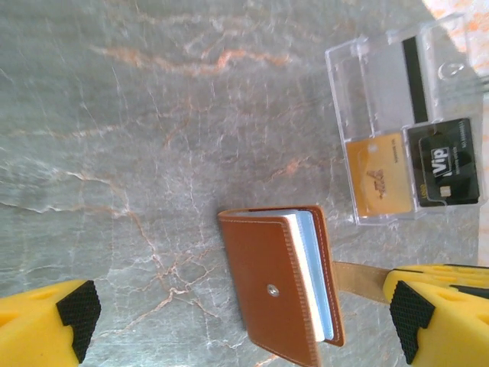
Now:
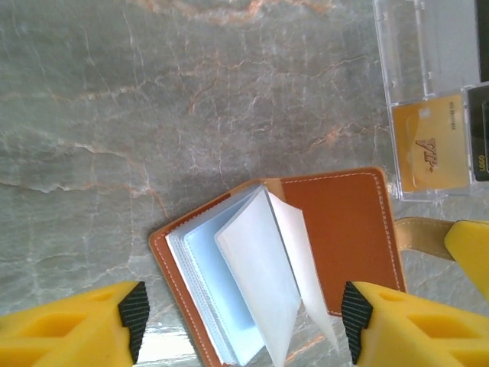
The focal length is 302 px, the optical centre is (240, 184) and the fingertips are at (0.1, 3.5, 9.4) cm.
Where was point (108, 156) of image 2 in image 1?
[95, 182]
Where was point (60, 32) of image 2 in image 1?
[60, 83]
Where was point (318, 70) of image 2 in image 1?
[278, 112]
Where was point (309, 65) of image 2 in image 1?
[269, 108]
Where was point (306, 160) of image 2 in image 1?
[269, 188]
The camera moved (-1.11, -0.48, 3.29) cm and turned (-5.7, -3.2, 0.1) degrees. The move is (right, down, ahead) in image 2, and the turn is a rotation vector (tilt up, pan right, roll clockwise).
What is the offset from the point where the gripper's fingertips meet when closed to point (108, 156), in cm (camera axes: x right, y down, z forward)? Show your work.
Same point in image 1: (95, 182)
Lens distortion: small
With the camera's turn undone = (95, 182) rotated by (5.7, 3.2, -0.1) degrees = (114, 152)
Shift in x = 114 - 108 = 6 px, too small to triangulate
Depth ~ 15.3 cm
Right of the camera = (x - centre x) * depth / focal length = (108 - 240) * 15.3 / 302 = -6.7 cm
Down from the camera = (y - centre y) * depth / focal length = (156 - 184) * 15.3 / 302 = -1.4 cm
From the fingertips = (right, down, depth) - fingertips = (-6.7, -1.4, 15.3) - (0.1, 3.5, 9.4) = (-6.8, -4.9, 5.9) cm
Between the fingers? no
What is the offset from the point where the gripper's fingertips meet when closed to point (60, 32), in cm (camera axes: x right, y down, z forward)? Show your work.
Same point in image 1: (60, 83)
Lens distortion: small
With the camera's turn undone = (60, 83) rotated by (5.7, 3.2, -0.1) degrees = (76, 52)
Shift in y = 52 - 32 = 20 px
Pixels from centre = 52 - 184 = -132 px
Depth = (focal length * move down - pixels from centre * move ahead) / shift = (302 * (-0.48) - (-132) * 3.29) / 20 = (-144.96 - (-434.28)) / 20 = 289.32 / 20 = 14.5 cm
Right of the camera = (x - centre x) * depth / focal length = (60 - 240) * 14.5 / 302 = -8.6 cm
Down from the camera = (y - centre y) * depth / focal length = (32 - 184) * 14.5 / 302 = -7.3 cm
From the fingertips = (right, down, depth) - fingertips = (-8.6, -7.3, 14.5) - (0.1, 3.5, 9.4) = (-8.7, -10.8, 5.1) cm
Between the fingers? no
